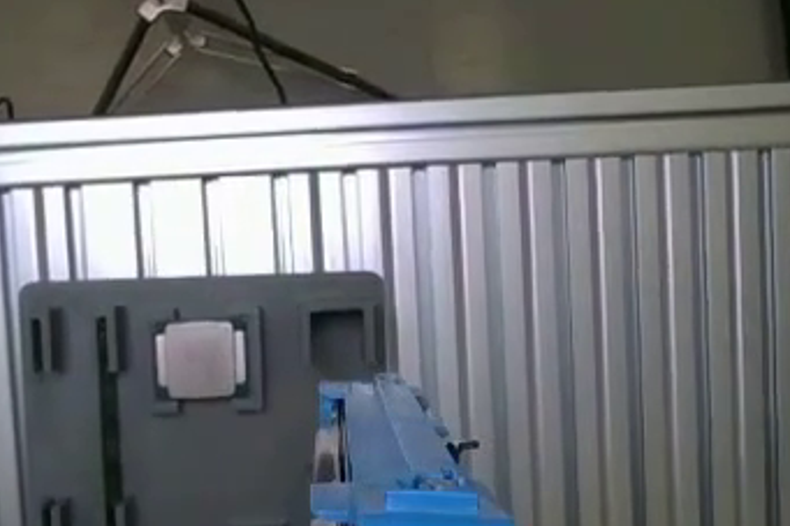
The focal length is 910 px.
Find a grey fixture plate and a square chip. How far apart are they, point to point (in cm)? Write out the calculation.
Grey fixture plate: pixel (91, 446), depth ~ 51.7 cm
Square chip: pixel (205, 362), depth ~ 50.2 cm
Gap across the image ~ 8.2 cm
Depth gap = 51.7 - 50.2 = 1.5 cm
Total distance = sqrt(gap across the image**2 + depth gap**2) = sqrt(8.2**2 + 1.5**2) = 8.3 cm
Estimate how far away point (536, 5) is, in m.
1.289
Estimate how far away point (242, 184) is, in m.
0.519
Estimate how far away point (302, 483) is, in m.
0.521
